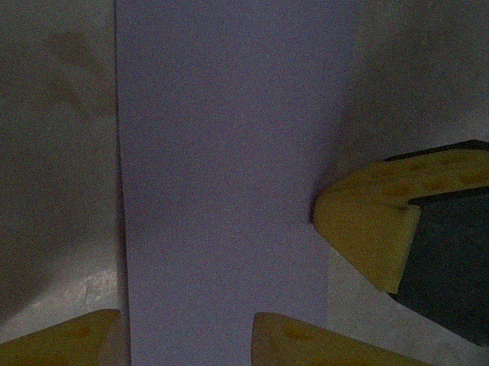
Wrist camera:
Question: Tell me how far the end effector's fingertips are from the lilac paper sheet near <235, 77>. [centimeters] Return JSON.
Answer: {"estimate_cm": 7.6}

